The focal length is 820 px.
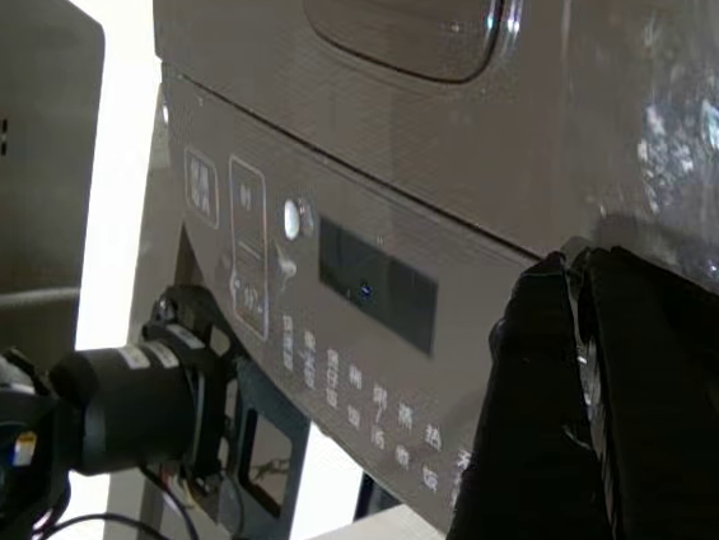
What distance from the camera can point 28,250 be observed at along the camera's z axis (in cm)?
133.6

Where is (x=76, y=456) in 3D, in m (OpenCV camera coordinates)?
(-0.182, 0.124, 0.581)

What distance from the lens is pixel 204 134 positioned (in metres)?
0.27

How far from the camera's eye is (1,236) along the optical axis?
1311 mm

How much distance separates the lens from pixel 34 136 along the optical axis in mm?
1275

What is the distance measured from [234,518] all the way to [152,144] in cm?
31.8

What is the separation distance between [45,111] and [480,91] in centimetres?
120.4

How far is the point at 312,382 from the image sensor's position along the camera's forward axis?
0.769 feet

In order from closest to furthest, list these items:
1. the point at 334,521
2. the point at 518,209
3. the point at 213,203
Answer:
1. the point at 518,209
2. the point at 213,203
3. the point at 334,521

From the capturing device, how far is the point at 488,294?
166mm

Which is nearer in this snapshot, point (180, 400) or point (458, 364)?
point (458, 364)

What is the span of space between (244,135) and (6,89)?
109.7 centimetres

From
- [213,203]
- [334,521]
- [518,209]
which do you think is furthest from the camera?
[334,521]

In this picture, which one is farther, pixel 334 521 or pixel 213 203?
pixel 334 521

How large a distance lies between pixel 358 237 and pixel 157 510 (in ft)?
1.68

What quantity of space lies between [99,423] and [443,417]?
440 mm

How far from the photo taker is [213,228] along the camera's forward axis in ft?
0.90

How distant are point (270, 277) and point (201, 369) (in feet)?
1.22

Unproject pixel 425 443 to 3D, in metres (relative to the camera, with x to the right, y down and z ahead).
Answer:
(0.016, 0.041, 0.193)

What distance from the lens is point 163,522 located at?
65.3 centimetres

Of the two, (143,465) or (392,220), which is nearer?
(392,220)

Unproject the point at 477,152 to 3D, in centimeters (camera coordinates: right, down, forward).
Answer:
(2.4, -2.4, 16.5)

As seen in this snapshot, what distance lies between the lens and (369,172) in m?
0.20
